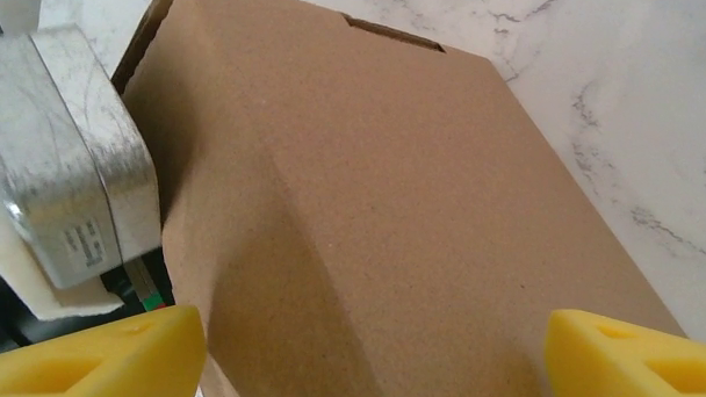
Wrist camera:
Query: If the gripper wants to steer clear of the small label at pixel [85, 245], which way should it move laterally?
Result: Right.
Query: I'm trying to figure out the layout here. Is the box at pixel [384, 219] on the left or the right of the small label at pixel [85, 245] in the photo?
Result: Right.
